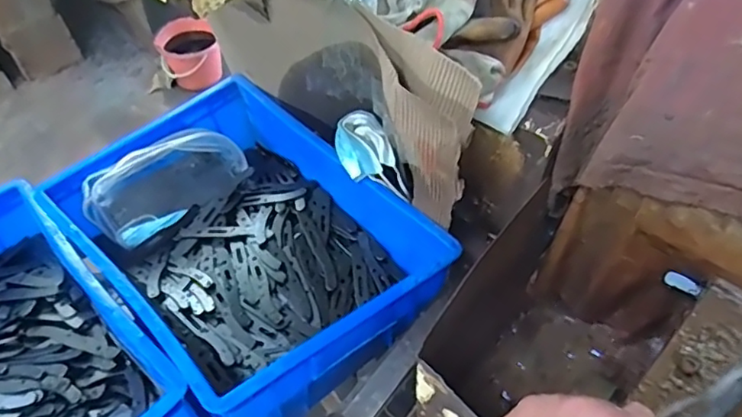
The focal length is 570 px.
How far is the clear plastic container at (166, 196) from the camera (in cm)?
75.8
